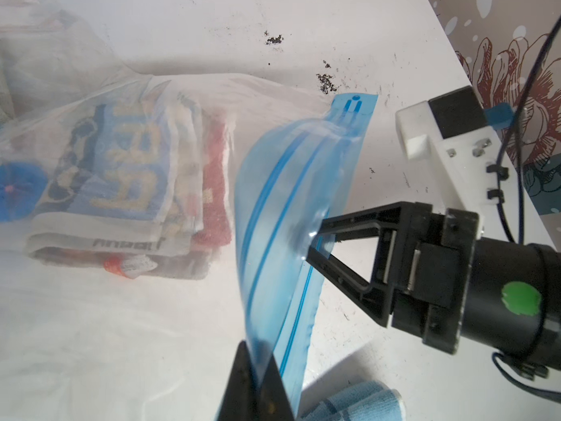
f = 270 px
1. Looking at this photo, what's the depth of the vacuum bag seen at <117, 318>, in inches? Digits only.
8.9
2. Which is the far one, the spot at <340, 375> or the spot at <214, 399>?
spot at <340, 375>
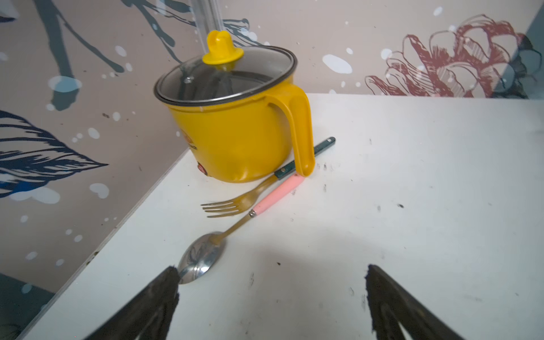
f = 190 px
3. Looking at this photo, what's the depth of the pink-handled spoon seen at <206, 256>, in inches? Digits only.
7.9
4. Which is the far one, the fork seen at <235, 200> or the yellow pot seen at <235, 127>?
fork
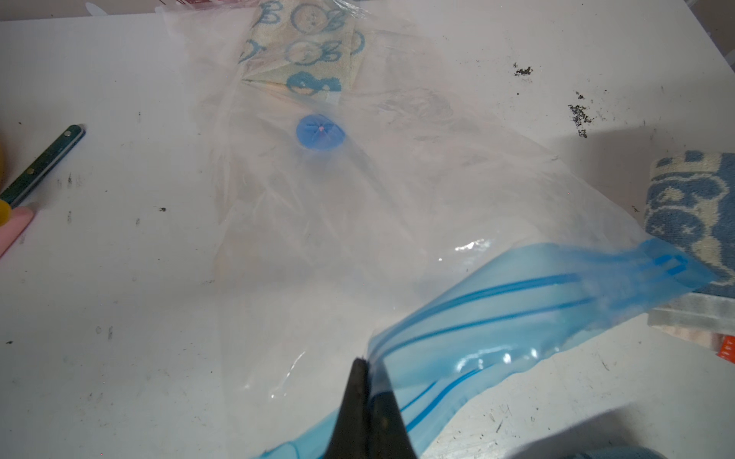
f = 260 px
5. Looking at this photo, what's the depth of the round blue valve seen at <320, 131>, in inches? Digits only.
11.7
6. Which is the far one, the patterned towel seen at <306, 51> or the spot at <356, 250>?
patterned towel seen at <306, 51>
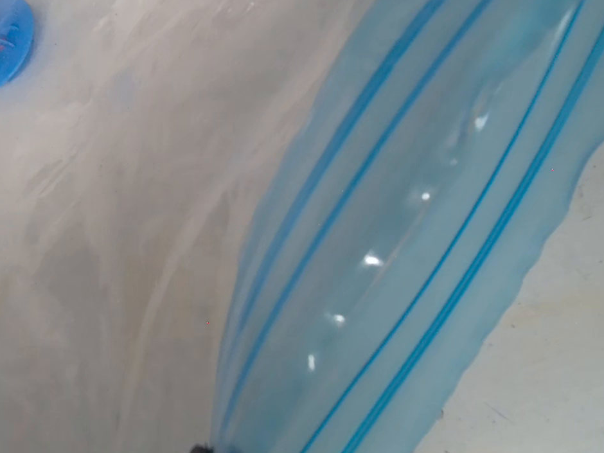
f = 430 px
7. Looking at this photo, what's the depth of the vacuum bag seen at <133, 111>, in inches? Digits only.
7.8
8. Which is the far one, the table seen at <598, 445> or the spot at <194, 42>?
spot at <194, 42>
